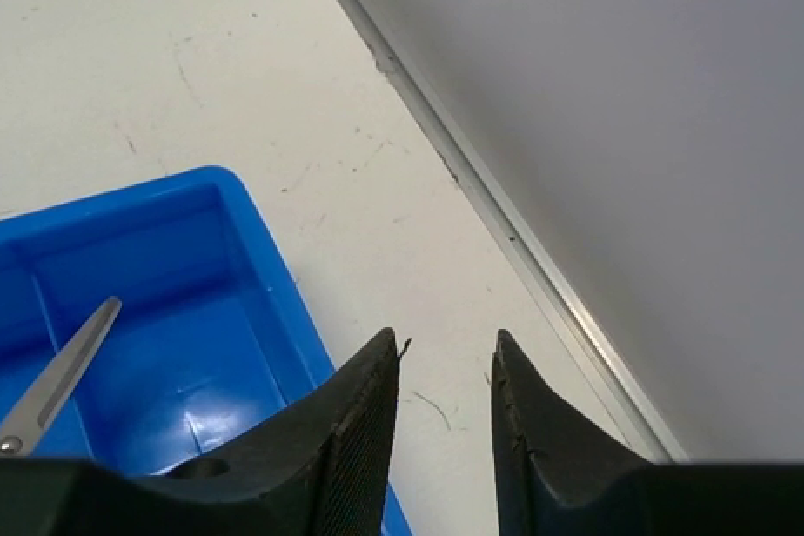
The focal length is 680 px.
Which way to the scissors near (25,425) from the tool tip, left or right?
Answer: left
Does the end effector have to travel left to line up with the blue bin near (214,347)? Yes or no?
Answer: yes
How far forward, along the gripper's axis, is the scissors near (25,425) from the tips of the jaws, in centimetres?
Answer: 2.9 centimetres
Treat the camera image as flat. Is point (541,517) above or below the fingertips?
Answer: below
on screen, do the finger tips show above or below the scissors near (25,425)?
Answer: above
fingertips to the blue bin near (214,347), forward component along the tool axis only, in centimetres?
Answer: 10.5 centimetres
